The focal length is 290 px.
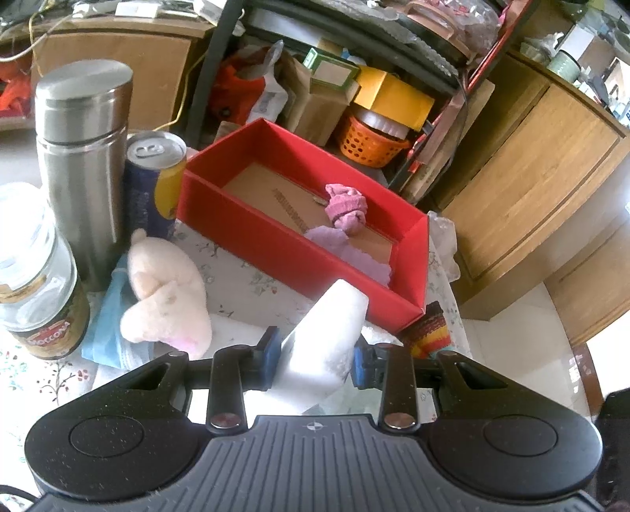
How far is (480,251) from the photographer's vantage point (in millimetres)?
743

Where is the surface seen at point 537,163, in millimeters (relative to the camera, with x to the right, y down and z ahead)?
(587, -269, 574)

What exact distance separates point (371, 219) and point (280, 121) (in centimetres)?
46.5

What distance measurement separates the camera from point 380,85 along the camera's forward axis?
1.934 ft

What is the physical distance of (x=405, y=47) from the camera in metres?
0.465

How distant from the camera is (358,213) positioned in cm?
36.6

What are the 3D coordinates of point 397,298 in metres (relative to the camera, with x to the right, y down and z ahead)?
(0.078, 0.030, 0.269)

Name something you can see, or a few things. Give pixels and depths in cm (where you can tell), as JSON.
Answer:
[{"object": "white foam block", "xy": [327, 335]}, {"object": "red box", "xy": [276, 244], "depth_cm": 27.3}, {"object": "lilac cloth", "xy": [354, 256]}]

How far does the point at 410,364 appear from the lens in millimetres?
83

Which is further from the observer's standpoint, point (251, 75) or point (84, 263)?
point (251, 75)

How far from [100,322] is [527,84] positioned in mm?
1059

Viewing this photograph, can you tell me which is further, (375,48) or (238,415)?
(375,48)

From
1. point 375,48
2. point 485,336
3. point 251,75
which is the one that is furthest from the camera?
point 485,336

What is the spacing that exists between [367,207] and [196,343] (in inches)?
12.21

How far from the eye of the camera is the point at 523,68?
1.895ft

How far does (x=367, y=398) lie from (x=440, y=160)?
0.672 metres

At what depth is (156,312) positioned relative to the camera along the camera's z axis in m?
0.161

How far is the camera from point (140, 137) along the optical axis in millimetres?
189
